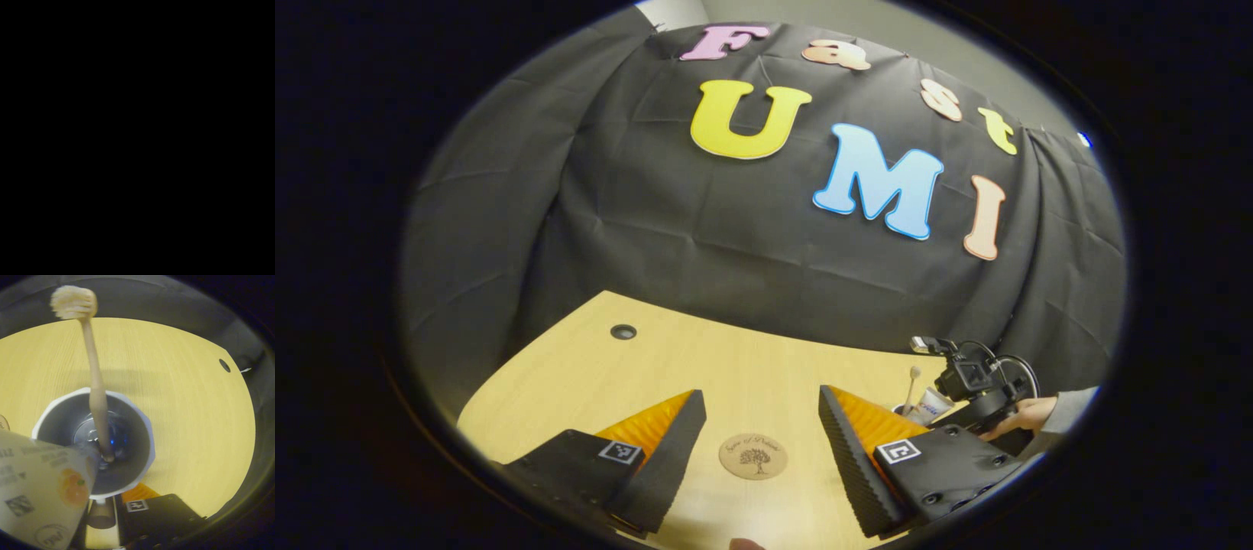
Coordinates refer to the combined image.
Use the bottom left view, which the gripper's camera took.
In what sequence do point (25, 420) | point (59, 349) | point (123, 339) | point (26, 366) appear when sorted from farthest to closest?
point (123, 339) → point (59, 349) → point (26, 366) → point (25, 420)

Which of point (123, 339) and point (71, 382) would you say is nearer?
point (71, 382)

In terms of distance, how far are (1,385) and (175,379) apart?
1.095ft

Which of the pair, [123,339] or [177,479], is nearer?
[177,479]

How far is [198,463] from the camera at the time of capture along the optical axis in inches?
6.91

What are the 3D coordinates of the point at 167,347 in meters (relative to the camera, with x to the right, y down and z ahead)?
(0.080, -0.165, 0.240)

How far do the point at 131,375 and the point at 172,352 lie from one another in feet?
0.432

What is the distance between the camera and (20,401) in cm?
12.7

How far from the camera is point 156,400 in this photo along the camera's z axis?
0.186m

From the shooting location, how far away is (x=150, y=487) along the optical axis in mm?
148

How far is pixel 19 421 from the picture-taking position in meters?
0.119

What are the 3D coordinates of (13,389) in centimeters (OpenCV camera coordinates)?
(-20.7, -5.1, 12.7)

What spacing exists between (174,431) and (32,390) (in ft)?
0.766

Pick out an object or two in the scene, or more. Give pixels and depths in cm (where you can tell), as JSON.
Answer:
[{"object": "pale toothbrush", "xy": [95, 378]}, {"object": "wooden desktop", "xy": [184, 389], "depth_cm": 20.8}, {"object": "toothpaste tube", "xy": [8, 473]}, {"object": "white cup", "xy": [137, 458]}]

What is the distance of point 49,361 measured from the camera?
161mm

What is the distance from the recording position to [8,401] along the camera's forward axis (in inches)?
4.69

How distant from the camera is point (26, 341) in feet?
0.528

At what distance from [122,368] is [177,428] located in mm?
138
